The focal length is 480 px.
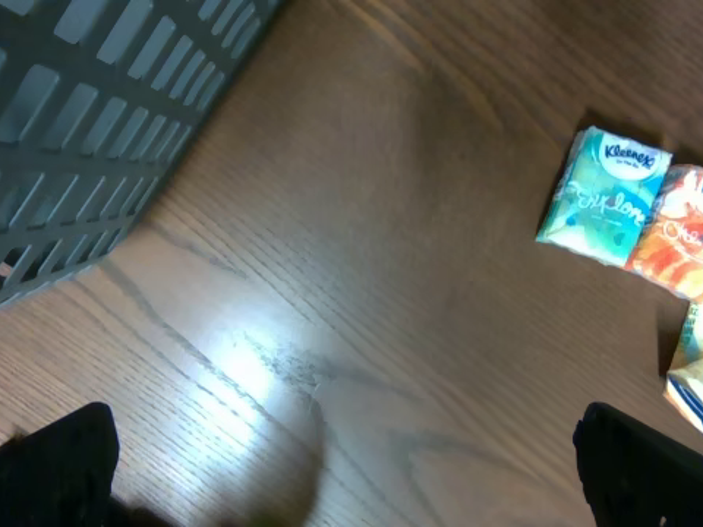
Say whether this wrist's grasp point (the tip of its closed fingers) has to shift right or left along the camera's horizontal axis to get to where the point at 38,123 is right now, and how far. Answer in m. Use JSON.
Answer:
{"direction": "left", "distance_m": 0.102}

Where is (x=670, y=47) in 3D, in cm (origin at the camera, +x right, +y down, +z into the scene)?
(20.4, -13.8, 30.6)

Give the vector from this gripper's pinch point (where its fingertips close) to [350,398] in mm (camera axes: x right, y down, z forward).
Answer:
(2, 62, 241)

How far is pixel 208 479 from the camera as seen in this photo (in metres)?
0.346

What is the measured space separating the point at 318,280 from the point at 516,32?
208 mm

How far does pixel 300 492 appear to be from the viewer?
344 millimetres

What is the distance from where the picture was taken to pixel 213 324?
0.335 metres

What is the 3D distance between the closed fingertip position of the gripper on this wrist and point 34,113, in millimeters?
144

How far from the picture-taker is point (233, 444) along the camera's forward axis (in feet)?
1.125

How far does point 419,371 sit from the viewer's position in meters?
0.333

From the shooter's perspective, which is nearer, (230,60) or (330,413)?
(230,60)

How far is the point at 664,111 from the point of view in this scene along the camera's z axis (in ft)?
1.016

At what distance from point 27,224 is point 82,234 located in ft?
0.206

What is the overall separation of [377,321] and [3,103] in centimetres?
24.4

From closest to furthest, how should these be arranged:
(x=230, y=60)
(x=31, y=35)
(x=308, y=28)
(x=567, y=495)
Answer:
(x=31, y=35), (x=230, y=60), (x=308, y=28), (x=567, y=495)

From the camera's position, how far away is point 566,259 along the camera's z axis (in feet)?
1.054

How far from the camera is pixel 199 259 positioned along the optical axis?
1.086 feet

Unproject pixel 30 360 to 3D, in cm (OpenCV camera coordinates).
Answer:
(-23.8, 7.2, 34.3)

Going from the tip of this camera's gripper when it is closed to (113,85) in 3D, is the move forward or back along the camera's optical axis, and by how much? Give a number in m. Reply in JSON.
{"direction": "forward", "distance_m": 0.089}

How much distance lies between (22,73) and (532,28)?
0.953ft

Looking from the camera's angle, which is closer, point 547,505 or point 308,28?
point 308,28

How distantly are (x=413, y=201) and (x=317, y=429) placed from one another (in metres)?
0.175

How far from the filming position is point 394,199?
32.2 cm

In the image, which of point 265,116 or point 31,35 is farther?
point 265,116

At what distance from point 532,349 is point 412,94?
19.1cm

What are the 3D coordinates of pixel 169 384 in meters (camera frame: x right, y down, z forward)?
(-0.132, 0.088, 0.341)

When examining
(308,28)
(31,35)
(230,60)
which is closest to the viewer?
(31,35)
